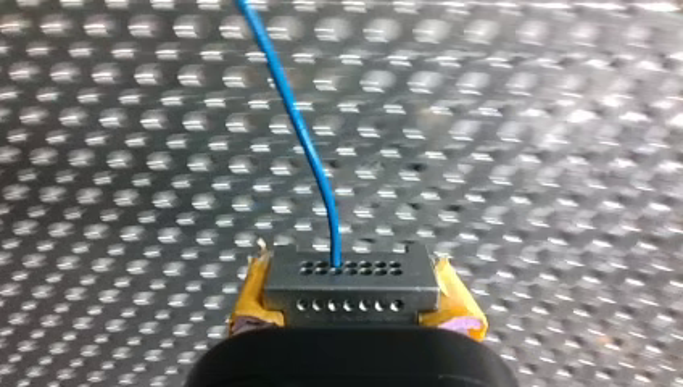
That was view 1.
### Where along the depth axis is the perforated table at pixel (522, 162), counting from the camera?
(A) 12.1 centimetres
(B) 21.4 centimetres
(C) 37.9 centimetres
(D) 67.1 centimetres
(B)

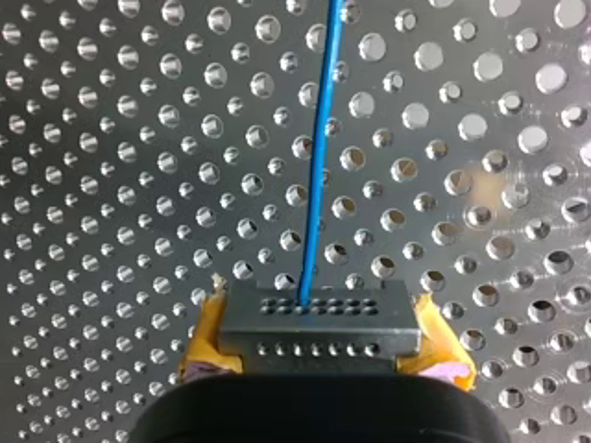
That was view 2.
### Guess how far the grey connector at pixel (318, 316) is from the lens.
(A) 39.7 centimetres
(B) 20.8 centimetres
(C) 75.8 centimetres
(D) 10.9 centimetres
(D)

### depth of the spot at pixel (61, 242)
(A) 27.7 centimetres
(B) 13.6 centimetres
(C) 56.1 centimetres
(A)

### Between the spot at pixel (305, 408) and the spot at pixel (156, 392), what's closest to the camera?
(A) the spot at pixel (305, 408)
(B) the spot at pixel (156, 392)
(A)

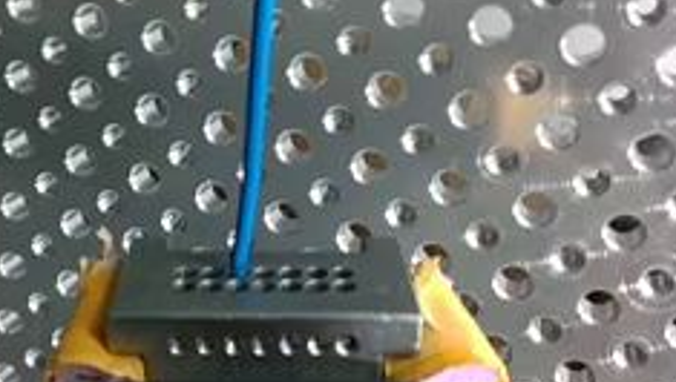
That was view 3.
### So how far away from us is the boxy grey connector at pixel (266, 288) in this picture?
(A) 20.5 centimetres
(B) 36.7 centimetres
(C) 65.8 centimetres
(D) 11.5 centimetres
(D)

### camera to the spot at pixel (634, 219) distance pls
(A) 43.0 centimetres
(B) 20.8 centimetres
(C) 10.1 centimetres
(B)

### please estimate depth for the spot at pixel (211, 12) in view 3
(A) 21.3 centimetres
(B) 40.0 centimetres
(A)

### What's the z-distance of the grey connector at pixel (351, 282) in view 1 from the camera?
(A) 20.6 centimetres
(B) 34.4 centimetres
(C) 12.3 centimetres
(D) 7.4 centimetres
(C)

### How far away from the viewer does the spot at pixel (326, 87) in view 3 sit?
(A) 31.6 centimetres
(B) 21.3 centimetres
(B)

